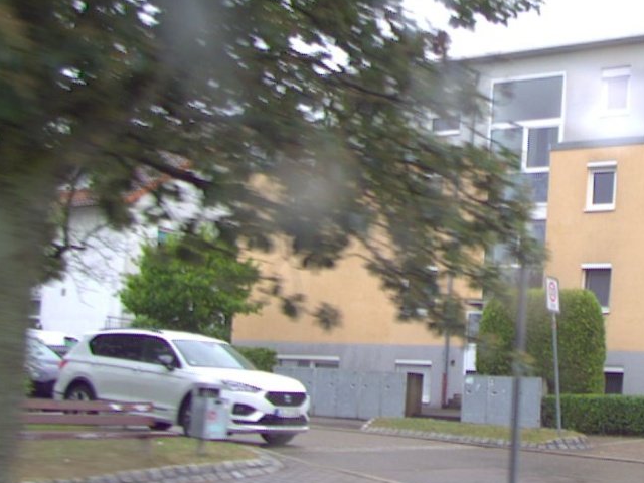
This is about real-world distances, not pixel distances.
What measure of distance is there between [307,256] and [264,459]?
698 centimetres

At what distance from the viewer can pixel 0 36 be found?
3.09 meters

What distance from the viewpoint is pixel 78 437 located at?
12.3 meters

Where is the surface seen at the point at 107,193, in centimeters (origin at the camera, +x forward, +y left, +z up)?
(533, 108, 22)

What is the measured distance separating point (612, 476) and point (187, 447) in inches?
211

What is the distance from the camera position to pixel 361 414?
24.5 m

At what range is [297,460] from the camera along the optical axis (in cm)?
1224

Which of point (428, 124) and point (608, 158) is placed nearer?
point (428, 124)

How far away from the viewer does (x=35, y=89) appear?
13.6ft

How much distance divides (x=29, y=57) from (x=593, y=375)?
1978 centimetres

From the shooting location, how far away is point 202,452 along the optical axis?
1148 centimetres

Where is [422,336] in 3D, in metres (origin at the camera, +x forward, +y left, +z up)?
(29.53, -3.03, -2.72)

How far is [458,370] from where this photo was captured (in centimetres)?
2868

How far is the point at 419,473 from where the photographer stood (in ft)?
37.9

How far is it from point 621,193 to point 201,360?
50.5 feet

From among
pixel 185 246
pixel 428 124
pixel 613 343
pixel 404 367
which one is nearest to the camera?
pixel 428 124

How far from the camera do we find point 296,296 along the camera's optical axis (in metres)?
5.60

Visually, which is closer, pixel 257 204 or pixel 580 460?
pixel 257 204

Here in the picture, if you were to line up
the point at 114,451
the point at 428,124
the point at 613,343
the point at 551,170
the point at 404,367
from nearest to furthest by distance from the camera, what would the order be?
the point at 428,124
the point at 114,451
the point at 404,367
the point at 613,343
the point at 551,170

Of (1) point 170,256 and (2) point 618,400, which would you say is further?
(2) point 618,400

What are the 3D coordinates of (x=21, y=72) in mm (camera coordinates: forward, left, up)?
(3951, 1094, 586)

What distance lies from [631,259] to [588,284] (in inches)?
57.0

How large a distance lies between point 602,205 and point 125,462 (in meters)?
19.1
